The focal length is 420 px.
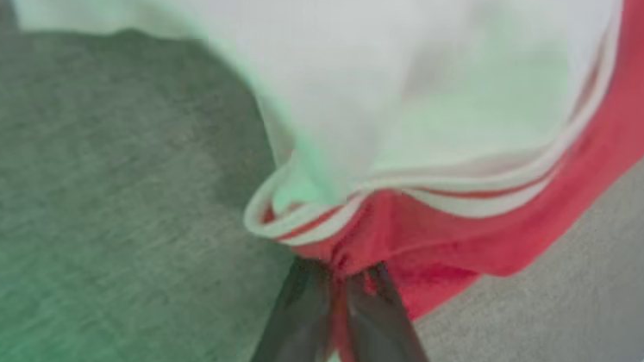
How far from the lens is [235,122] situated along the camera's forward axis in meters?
0.07

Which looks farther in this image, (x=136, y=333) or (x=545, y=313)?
(x=545, y=313)

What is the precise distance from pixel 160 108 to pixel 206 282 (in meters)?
0.03

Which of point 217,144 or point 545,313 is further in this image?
point 545,313

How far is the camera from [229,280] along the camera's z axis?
0.08 m

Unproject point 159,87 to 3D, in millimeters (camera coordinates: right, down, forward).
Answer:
(-26, -15, 69)

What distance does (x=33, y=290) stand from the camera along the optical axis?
0.219ft

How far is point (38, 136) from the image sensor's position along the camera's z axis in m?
0.06

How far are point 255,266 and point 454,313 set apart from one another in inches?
2.54

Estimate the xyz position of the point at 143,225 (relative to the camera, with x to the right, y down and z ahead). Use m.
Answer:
(-0.030, 0.007, 0.072)

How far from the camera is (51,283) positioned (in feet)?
0.22

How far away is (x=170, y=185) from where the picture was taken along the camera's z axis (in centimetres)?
7.2

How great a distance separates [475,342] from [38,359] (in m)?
0.11

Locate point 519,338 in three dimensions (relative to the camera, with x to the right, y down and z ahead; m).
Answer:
(0.065, 0.052, 0.135)

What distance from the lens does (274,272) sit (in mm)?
83

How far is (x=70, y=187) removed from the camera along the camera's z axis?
0.07 m

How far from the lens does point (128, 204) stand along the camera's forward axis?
7.0 centimetres

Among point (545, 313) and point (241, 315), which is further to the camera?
point (545, 313)

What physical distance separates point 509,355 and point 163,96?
131 mm

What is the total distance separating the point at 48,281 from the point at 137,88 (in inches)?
1.32
